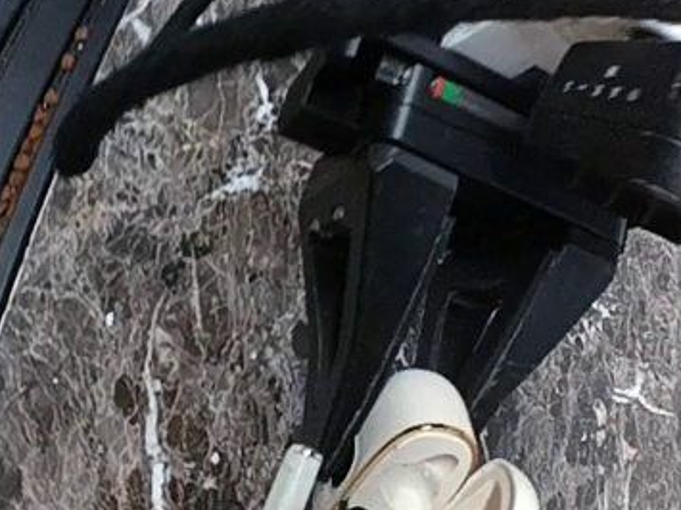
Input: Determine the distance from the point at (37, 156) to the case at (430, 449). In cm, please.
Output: 21.0 cm
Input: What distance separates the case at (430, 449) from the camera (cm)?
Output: 13.4 cm
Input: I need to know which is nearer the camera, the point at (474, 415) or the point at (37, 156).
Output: The point at (474, 415)
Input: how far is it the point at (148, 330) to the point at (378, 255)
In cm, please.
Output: 15.1 cm
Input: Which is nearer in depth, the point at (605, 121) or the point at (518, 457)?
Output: The point at (605, 121)
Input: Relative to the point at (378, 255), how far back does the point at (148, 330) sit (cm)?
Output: 12.0 cm
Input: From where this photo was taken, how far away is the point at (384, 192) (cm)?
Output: 13.8 cm
